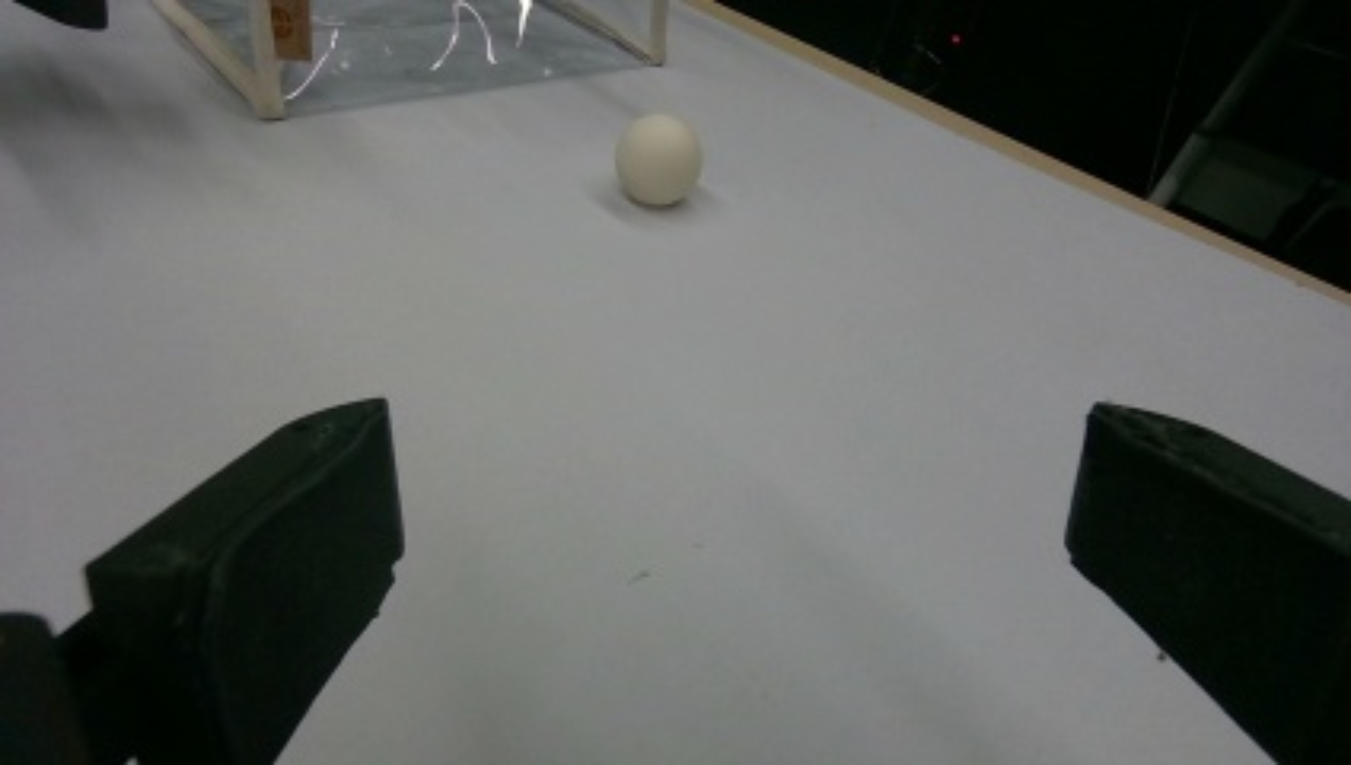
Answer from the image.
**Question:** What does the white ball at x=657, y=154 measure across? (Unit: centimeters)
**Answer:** 3.9 cm

